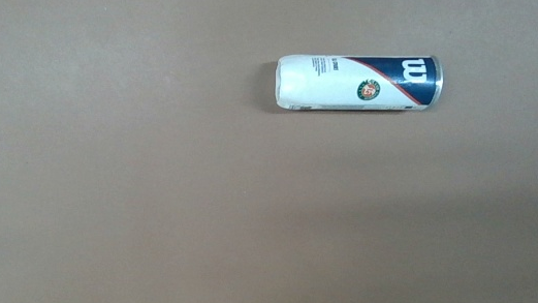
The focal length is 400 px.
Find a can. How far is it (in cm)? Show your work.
Position in the image: (311, 82)
Opposite edges: (276, 82), (442, 83)
Apparent size = sqrt((442 - 276)^2 + (83 - 82)^2) = 166 px
True size: about 21.9 cm
Depth = focal length * true size / apparent size = 400 * 21.9 / 166 = 52.8 cm
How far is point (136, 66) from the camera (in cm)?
60.7
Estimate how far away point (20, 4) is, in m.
0.594
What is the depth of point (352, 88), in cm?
53.3
